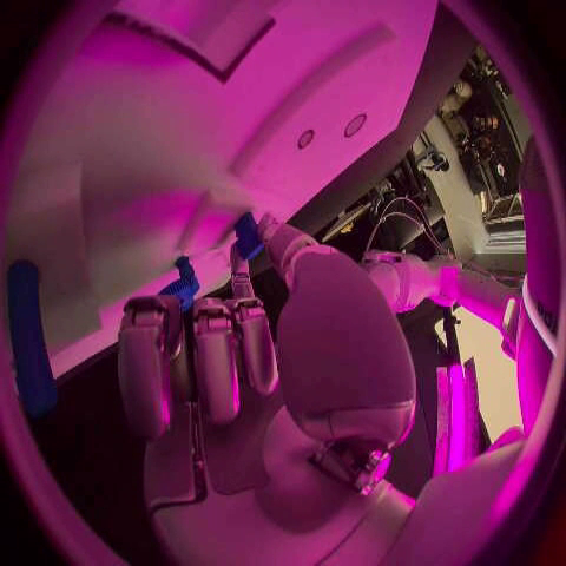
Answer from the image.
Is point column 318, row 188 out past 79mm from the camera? Yes
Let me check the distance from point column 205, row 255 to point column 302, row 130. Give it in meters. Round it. 0.13m
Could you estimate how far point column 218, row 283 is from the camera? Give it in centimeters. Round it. 29cm
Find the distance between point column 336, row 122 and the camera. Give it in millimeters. 80mm
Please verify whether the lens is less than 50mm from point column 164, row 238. No
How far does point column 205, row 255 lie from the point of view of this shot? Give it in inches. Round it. 6in
